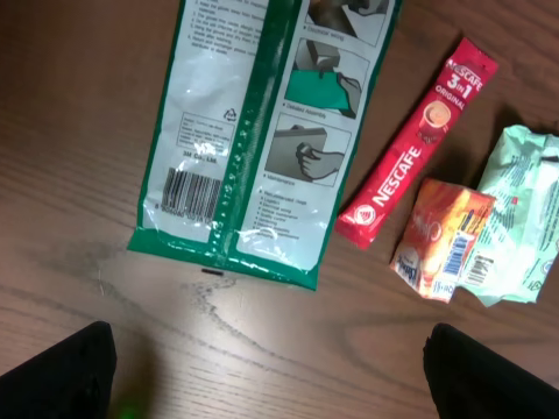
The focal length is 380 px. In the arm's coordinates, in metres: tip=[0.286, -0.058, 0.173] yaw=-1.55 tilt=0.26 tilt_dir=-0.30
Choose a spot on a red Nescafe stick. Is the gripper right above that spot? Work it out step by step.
Red Nescafe stick: pixel (469, 69)
Where the gripper would land: (246, 208)
Offset right in the picture ≈ 0.150 m
Offset up in the picture ≈ 0.093 m
Picture right, in the arm's axes = (cos(yaw), sin(yaw)) = (cos(-1.55), sin(-1.55)) = (0.021, -1.000)
Picture up, in the arm's axes = (-sin(yaw), cos(yaw)) = (1.000, 0.021)
Move = offset right * picture right + offset up * picture up = 0.150 * (0.021, -1.000) + 0.093 * (1.000, 0.021) = (0.096, -0.148) m
New position = tip + move = (0.286, -0.058) + (0.096, -0.148) = (0.382, -0.206) m
Length of the move = sqrt(0.096^2 + (-0.148)^2) = 0.176 m
Lined up (within 0.02 m)? 0.176 >= 0.02, so no
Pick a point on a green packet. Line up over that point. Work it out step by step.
Green packet: pixel (539, 178)
Where the gripper would land: (246, 208)
Offset right in the picture ≈ 0.202 m
Offset up in the picture ≈ 0.021 m
Picture right, in the arm's axes = (cos(yaw), sin(yaw)) = (cos(-1.55), sin(-1.55)) = (0.021, -1.000)
Picture up, in the arm's axes = (-sin(yaw), cos(yaw)) = (1.000, 0.021)
Move = offset right * picture right + offset up * picture up = 0.202 * (0.021, -1.000) + 0.021 * (1.000, 0.021) = (0.025, -0.202) m
New position = tip + move = (0.286, -0.058) + (0.025, -0.202) = (0.311, -0.260) m
Length of the move = sqrt(0.025^2 + (-0.202)^2) = 0.204 m
Lined up to begin with (within 0.02 m)? 0.204 >= 0.02, so no
